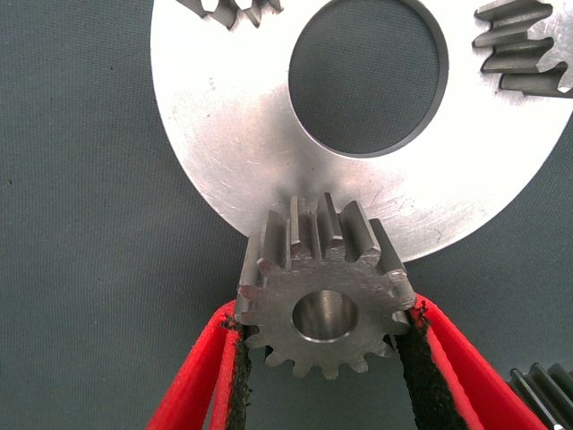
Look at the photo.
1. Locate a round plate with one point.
(233, 134)
